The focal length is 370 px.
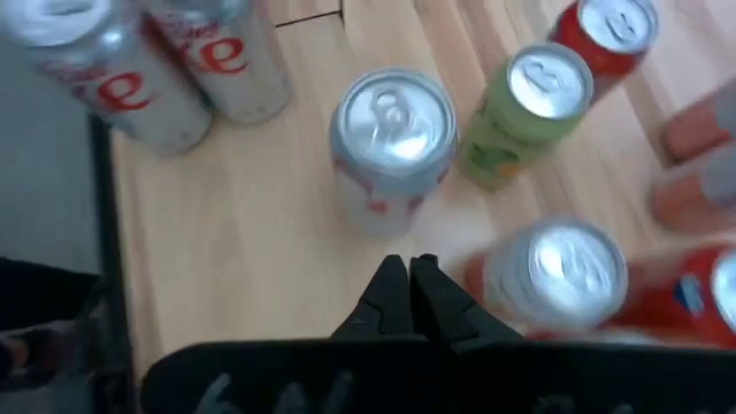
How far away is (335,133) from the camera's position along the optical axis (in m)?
0.183

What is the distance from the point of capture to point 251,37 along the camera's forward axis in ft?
0.743

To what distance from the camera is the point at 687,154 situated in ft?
1.092

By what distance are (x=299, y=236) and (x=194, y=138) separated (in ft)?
0.371

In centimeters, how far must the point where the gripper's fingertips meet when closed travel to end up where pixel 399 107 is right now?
9.9

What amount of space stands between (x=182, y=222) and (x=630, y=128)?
415 millimetres

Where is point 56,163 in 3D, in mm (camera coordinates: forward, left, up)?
(1246, 1073, 152)

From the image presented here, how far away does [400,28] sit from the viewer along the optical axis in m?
0.384

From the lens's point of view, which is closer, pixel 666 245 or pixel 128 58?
pixel 128 58

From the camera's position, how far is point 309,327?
0.265 metres

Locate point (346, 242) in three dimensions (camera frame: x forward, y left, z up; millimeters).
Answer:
(282, 20, -25)

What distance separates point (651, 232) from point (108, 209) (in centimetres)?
48.6

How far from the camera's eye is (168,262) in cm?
27.6

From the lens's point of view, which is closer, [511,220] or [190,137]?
[190,137]

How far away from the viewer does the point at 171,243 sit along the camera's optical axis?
0.280 metres

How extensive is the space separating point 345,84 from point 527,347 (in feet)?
0.987

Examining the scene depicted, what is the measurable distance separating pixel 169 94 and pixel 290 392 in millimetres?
258

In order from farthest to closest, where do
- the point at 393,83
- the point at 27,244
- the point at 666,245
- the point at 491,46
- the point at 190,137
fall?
1. the point at 27,244
2. the point at 491,46
3. the point at 666,245
4. the point at 190,137
5. the point at 393,83

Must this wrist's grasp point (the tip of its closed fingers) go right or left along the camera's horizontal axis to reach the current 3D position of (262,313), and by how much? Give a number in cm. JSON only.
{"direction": "left", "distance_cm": 9.0}

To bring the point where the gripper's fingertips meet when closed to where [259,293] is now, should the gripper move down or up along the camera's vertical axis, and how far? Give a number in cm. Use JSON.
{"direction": "down", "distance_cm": 4.4}

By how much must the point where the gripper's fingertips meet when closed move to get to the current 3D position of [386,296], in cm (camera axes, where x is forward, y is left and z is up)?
(-3.4, 0.8, 0.1)

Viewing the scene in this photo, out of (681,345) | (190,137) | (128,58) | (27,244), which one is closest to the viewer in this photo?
(128,58)

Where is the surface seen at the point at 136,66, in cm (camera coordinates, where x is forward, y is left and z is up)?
(21.0, 13.5, 8.1)

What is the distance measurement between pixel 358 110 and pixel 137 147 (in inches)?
8.63

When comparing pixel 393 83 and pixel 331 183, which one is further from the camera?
pixel 331 183

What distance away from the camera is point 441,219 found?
335 millimetres

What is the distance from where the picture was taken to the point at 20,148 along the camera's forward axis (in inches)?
49.38
